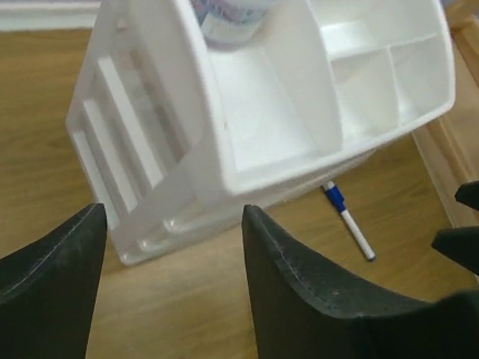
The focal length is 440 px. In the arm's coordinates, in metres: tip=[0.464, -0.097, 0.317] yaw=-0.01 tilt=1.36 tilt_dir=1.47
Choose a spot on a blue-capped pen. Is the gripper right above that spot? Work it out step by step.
Blue-capped pen: at (338, 199)
Going straight down, the gripper lands at: (66, 318)
Offset right in the image ≈ 0.315 m
Offset up in the image ≈ 0.153 m
Image right, in the arm's axes = (cos(yaw), sin(yaw)) = (cos(-0.01), sin(-0.01)) = (1.000, -0.010)
Image up, in the arm's axes = (-sin(yaw), cos(yaw)) = (0.010, 1.000)
Move = offset right * image right + offset up * image up = 0.315 * (1.000, -0.010) + 0.153 * (0.010, 1.000) = (0.317, 0.150) m
Goal = tip + move = (0.464, -0.097) + (0.317, 0.150) = (0.781, 0.053) m
Distance to move = sqrt(0.317^2 + 0.150^2) = 0.351 m
Lined up (within 0.02 m)? 0.351 >= 0.02, so no
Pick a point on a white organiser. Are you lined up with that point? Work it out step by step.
White organiser: at (190, 131)
Going straight down, the gripper lands at: (66, 318)
Offset right in the image ≈ 0.035 m
Offset up in the image ≈ 0.080 m
Image right, in the arm's axes = (cos(yaw), sin(yaw)) = (cos(-0.01), sin(-0.01)) = (1.000, -0.010)
Image up, in the arm's axes = (-sin(yaw), cos(yaw)) = (0.010, 1.000)
Move = offset right * image right + offset up * image up = 0.035 * (1.000, -0.010) + 0.080 * (0.010, 1.000) = (0.036, 0.080) m
Goal = tip + move = (0.464, -0.097) + (0.036, 0.080) = (0.500, -0.017) m
Distance to move = sqrt(0.036^2 + 0.080^2) = 0.088 m
Lined up (within 0.02 m)? 0.088 >= 0.02, so no
